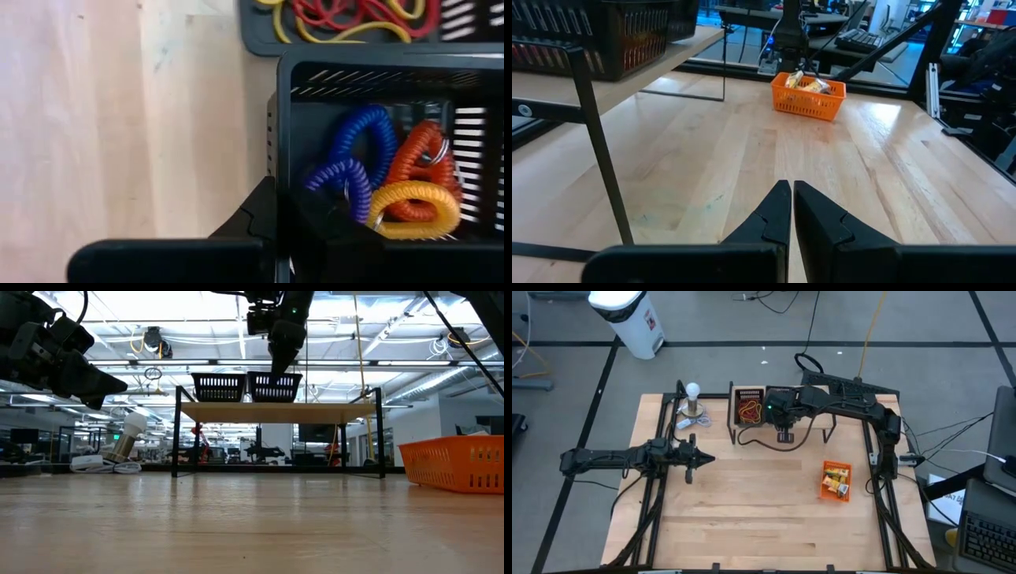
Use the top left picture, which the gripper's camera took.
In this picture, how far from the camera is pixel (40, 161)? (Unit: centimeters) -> about 24.4 cm
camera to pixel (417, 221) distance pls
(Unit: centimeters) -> about 18.0 cm
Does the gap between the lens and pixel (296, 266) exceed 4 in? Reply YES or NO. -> NO
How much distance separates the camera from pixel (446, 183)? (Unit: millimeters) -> about 190 mm
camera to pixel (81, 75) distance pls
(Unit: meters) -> about 0.248 m
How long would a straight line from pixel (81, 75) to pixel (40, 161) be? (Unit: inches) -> about 3.6 in
